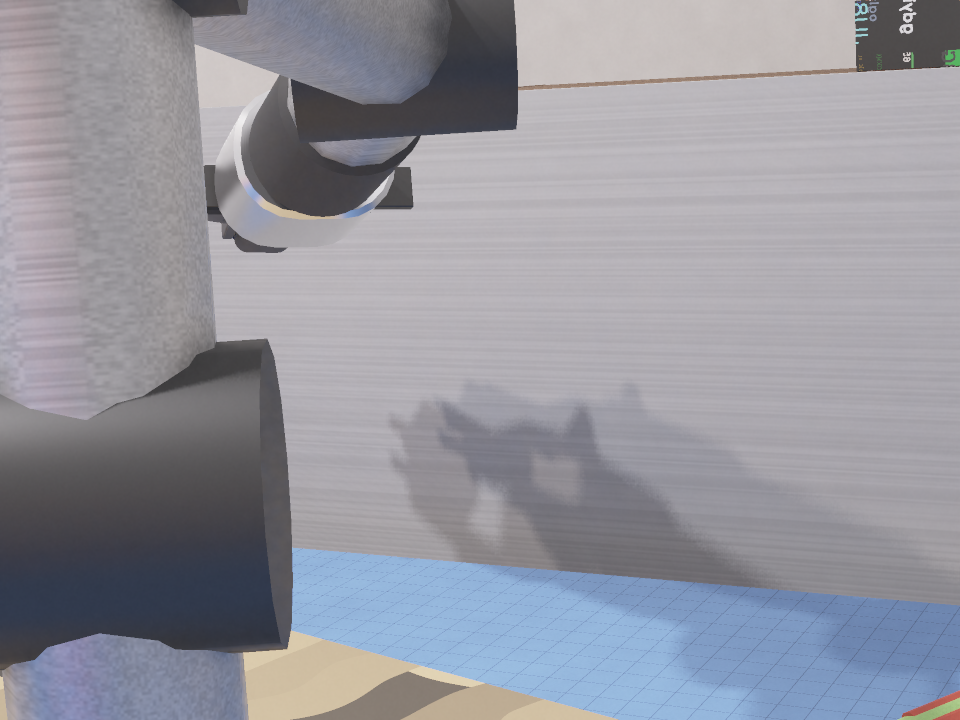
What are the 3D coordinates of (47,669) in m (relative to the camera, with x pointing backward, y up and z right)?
(-0.364, -0.066, -0.092)

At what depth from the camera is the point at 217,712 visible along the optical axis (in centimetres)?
37.7

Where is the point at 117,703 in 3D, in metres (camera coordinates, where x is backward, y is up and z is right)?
(-0.364, -0.073, -0.077)

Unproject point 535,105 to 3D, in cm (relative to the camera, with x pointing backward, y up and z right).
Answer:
(-89.2, 13.3, 2.9)

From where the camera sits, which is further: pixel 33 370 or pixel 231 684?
pixel 231 684

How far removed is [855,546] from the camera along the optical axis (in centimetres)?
85.7

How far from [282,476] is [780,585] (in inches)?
20.67

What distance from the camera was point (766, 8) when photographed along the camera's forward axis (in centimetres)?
310.7

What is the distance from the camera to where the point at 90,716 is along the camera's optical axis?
1.195 feet

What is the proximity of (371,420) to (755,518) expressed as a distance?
0.752 ft

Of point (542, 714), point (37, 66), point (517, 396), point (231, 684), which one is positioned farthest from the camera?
point (517, 396)

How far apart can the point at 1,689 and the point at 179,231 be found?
1.432 feet

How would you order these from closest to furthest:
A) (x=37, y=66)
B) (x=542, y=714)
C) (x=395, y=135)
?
(x=37, y=66) < (x=395, y=135) < (x=542, y=714)

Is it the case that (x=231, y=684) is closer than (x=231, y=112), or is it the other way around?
(x=231, y=684)

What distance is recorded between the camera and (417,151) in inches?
36.57

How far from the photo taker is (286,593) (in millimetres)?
391

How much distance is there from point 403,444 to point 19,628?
2.008 feet

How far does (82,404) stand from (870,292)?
54.9cm

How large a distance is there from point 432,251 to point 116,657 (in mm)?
589

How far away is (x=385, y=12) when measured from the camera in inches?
19.90

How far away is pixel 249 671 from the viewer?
745 mm

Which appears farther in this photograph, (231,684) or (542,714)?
(542,714)

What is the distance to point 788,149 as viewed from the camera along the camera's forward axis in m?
0.836
